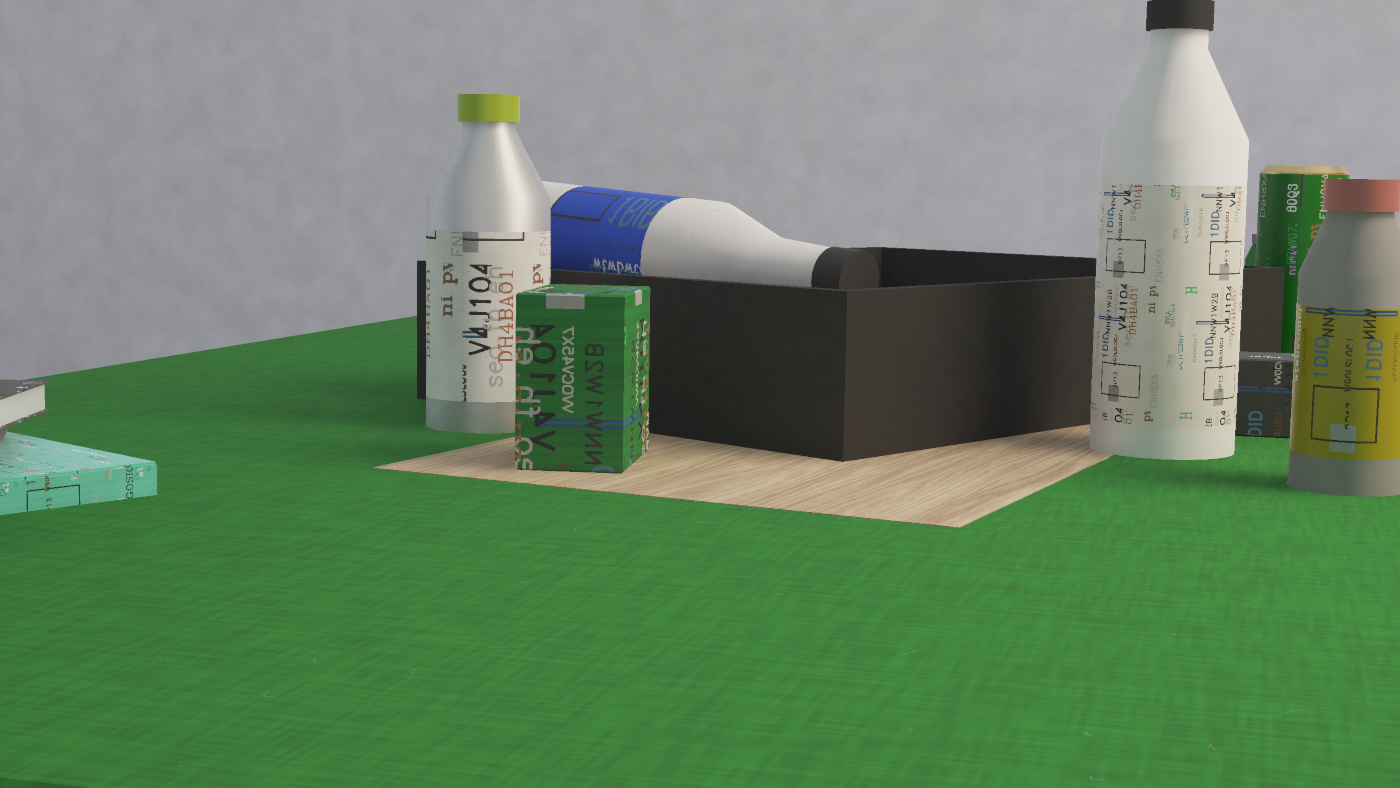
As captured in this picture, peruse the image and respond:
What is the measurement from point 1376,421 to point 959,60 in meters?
2.624

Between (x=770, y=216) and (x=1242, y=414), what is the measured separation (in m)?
2.555

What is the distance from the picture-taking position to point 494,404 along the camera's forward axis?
93.3cm

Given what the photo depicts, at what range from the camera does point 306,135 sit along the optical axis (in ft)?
12.583

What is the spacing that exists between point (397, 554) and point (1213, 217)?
0.421 metres

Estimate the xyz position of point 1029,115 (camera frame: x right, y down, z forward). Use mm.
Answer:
(557, -470, 3306)

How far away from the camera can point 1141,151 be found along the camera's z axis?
87.3 cm

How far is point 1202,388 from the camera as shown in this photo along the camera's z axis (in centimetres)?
87.9

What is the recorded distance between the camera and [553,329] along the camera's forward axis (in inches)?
31.99

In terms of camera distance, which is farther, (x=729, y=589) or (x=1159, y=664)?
(x=729, y=589)

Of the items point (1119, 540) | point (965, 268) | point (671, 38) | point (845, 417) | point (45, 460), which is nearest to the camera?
point (1119, 540)

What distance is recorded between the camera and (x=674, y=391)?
0.928 m

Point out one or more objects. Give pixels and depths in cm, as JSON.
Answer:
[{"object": "bottle", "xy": [1170, 252], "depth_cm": 87.2}]

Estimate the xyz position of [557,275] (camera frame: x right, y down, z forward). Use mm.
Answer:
(-71, -59, 979)

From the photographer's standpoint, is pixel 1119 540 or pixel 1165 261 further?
pixel 1165 261

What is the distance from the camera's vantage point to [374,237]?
3.802 meters

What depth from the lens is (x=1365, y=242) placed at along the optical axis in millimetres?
784

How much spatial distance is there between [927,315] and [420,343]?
11.97 inches
